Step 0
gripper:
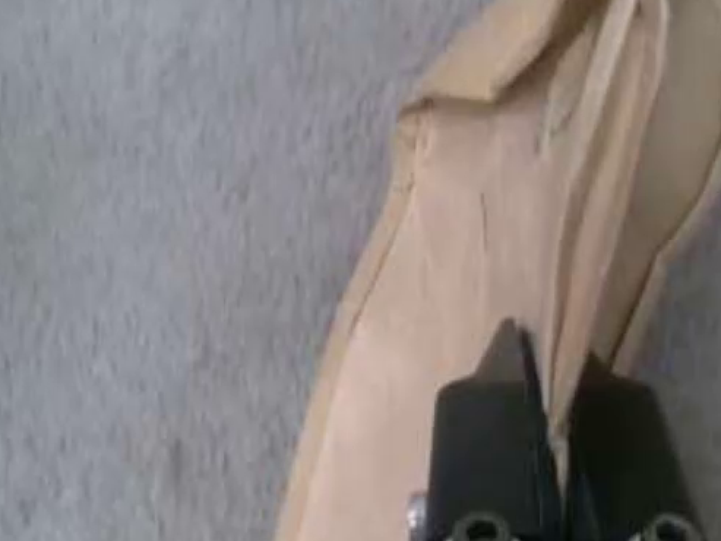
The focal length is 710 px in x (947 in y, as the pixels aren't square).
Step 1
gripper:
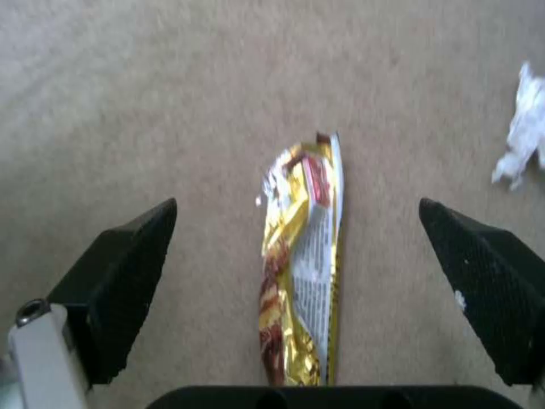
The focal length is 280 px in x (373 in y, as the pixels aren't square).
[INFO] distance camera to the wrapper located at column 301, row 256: 20 cm
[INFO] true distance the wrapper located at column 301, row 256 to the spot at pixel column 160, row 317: 11 cm
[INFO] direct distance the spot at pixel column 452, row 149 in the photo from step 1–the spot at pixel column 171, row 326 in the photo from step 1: 25 cm
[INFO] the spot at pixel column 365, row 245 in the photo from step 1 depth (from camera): 22 cm
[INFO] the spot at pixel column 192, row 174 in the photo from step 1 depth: 25 cm
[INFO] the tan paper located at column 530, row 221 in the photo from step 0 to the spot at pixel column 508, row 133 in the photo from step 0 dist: 2 cm
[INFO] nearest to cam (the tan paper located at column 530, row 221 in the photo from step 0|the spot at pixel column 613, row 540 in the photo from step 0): The spot at pixel column 613, row 540 in the photo from step 0
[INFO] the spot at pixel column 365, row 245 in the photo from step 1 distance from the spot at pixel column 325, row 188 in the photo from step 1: 5 cm
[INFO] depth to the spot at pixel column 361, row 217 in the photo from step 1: 23 cm
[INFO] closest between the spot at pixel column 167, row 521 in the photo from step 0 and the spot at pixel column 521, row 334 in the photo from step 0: The spot at pixel column 521, row 334 in the photo from step 0
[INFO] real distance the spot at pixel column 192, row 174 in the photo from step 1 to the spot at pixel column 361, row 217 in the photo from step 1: 15 cm
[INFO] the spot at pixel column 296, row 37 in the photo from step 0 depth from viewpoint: 25 cm
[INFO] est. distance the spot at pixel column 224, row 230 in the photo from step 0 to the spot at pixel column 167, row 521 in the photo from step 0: 7 cm
